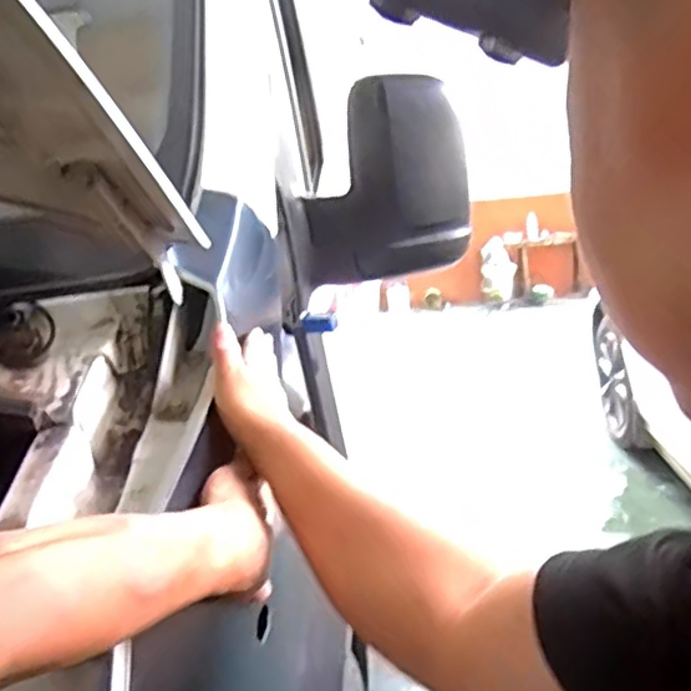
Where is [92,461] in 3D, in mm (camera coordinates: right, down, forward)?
(-217, 99, 624)

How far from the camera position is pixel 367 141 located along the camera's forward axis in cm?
102.7

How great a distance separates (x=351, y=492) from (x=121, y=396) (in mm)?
291

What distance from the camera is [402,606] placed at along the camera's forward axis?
462 millimetres

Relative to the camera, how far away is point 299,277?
3.434 ft

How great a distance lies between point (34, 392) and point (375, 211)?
0.552 metres

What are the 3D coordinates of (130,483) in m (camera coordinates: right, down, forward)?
(-0.180, 0.115, 0.610)

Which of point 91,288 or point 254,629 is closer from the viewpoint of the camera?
point 254,629

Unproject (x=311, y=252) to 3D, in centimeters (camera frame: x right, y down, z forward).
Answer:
(-4.9, -13.5, 105.1)

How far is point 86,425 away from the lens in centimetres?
63.1

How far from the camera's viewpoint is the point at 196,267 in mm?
725

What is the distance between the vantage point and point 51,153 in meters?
0.545

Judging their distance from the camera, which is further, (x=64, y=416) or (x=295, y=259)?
(x=295, y=259)

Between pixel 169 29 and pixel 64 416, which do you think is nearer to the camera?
pixel 64 416

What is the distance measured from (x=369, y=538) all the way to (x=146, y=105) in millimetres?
1254

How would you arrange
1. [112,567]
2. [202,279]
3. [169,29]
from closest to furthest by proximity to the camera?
[112,567]
[202,279]
[169,29]

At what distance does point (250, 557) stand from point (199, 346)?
0.939 ft

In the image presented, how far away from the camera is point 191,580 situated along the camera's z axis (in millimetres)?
431

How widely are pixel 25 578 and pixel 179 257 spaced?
0.454 meters

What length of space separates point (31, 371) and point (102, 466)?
119 mm

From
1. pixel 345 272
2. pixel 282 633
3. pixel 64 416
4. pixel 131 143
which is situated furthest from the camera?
pixel 345 272

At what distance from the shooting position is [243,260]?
771 millimetres

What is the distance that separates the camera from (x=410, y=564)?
0.464 metres
